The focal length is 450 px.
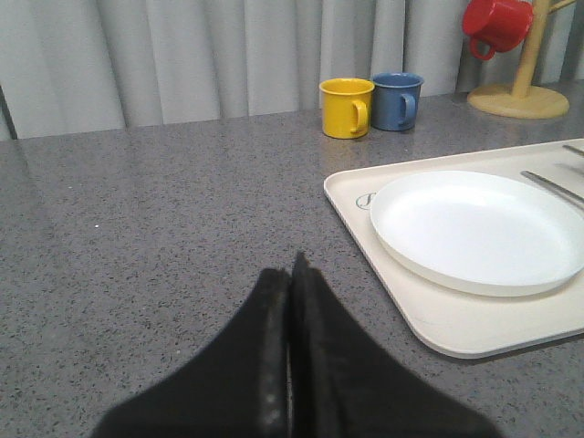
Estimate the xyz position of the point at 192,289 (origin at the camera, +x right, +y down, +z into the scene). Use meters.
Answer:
(-0.082, 0.074, 0.365)

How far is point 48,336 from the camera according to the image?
32.7 centimetres

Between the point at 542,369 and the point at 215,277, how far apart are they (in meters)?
0.245

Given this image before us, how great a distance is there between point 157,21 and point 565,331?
1.984 ft

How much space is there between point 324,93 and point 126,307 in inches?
15.80

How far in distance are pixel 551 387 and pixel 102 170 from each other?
51.8cm

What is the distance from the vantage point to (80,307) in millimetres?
352

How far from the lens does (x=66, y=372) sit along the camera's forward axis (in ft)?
0.980

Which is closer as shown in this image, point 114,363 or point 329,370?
point 329,370

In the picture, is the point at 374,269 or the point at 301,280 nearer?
the point at 301,280

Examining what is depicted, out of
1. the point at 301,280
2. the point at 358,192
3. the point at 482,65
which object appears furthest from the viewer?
the point at 482,65

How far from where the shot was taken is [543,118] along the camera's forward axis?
2.242 feet

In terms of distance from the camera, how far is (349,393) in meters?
0.062

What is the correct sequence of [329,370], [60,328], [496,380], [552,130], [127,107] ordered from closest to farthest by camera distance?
1. [329,370]
2. [496,380]
3. [60,328]
4. [552,130]
5. [127,107]

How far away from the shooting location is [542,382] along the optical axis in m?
0.281

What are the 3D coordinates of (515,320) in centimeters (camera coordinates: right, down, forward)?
(16.0, 8.8, 32.5)

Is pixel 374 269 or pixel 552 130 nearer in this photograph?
pixel 374 269

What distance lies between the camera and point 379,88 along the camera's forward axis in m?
0.637

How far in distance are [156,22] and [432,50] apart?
44.4 centimetres

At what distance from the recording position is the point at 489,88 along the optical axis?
0.789m

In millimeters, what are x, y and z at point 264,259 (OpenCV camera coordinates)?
(-25, 54, 398)

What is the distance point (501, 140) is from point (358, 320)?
41.3cm

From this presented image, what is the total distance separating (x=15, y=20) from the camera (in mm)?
597
